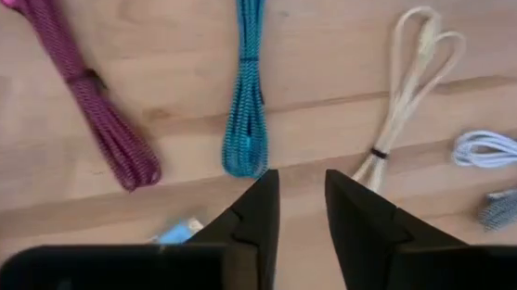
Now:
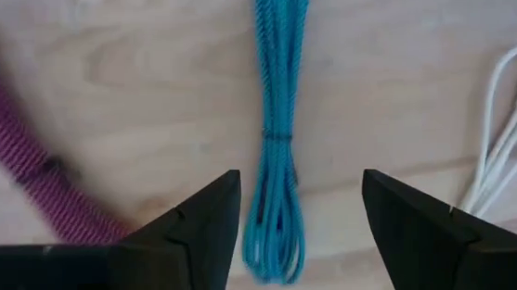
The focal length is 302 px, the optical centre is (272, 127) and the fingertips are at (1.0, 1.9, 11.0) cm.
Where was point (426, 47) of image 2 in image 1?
[352, 6]
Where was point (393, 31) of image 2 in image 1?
out of view
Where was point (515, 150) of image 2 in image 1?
[415, 90]
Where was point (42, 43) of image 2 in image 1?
out of view
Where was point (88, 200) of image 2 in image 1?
[113, 106]
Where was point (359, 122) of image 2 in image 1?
[307, 59]
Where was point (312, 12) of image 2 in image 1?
out of view
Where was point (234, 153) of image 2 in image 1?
[217, 76]
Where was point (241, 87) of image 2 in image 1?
[224, 28]
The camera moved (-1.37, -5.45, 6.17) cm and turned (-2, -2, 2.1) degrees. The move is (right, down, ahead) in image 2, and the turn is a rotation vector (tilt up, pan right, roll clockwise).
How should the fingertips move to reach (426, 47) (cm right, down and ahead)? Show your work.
In image 1: (352, 6)
Lens distortion: small
Corrected for the turn = (352, 6) rotated by (2, 2, -2.1) degrees = (360, -11)
Shift in x = 360 − 426 = -66 px
Pixels from centre = 360 − 272 = 88 px
Depth = (focal length × move right − pixels from centre × move ahead) ÷ shift = (302 × (-1.37) − 88 × 6.17) ÷ (-66) = (-413.74 − 542.96) ÷ (-66) = -956.7 ÷ (-66) = 14.5 cm
Right of the camera = (x − centre x) × depth ÷ focal length = (426 − 272) × 14.5 ÷ 302 = 7.4 cm
Down from the camera = (y − centre y) × depth ÷ focal length = (47 − 127) × 14.5 ÷ 302 = -3.8 cm
From the fingertips = (right, down, depth) − fingertips = (7.4, -3.8, 14.5) − (1.0, 1.9, 11.0) = (6.4, -5.7, 3.5) cm
If I closed now, would that point be between the fingertips? no
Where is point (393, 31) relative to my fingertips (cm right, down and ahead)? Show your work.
In image 1: out of view, so can't triangulate
Estimated depth ≈ 13.7 cm
Right of the camera = (x − centre x) × depth ÷ focal length = (393 − 272) × 13.7 ÷ 302 = 5.5 cm
Down from the camera = (y − centre y) × depth ÷ focal length = (31 − 127) × 13.7 ÷ 302 = -4.4 cm
From the fingertips = (right, down, depth) − fingertips = (5.5, -4.4, 13.7) − (1.0, 1.9, 11.0) = (4.5, -6.3, 2.7) cm
If I closed now, would that point be between the fingertips? no
